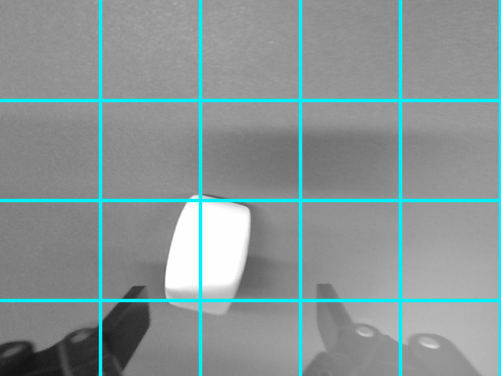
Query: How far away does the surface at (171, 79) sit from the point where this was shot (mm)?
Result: I'd estimate 150 millimetres.
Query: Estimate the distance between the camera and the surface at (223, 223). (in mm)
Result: I'd say 155 millimetres.
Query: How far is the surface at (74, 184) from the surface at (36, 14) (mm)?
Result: My estimate is 85 millimetres.
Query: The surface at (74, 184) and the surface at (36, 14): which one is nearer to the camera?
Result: That would be the surface at (36, 14).
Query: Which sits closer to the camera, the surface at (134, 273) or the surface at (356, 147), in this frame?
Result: The surface at (356, 147) is nearer.
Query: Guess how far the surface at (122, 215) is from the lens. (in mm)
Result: I'd say 175 millimetres.
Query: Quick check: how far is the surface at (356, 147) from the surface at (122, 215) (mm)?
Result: roughly 135 millimetres
